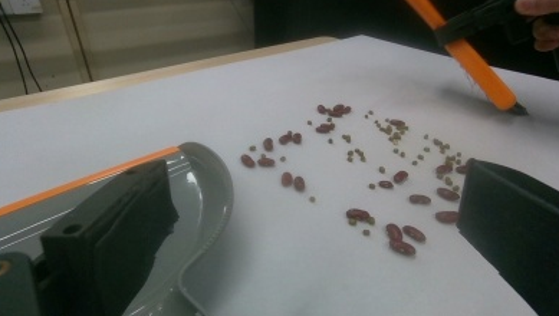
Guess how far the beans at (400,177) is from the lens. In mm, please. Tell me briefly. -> Depth: 255 mm.
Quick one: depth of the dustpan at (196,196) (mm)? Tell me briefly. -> Roughly 231 mm.
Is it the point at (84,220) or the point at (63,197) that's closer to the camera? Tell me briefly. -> The point at (84,220), I think.
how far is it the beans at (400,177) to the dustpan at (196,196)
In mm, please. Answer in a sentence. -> The distance is about 163 mm.
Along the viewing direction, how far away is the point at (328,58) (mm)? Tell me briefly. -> 538 mm, roughly.
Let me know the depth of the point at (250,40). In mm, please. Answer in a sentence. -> The point at (250,40) sits about 1780 mm away.
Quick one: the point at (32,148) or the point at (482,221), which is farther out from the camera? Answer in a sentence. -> The point at (32,148) lies farther out.
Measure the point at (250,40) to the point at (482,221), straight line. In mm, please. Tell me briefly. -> Around 1846 mm, point to point.
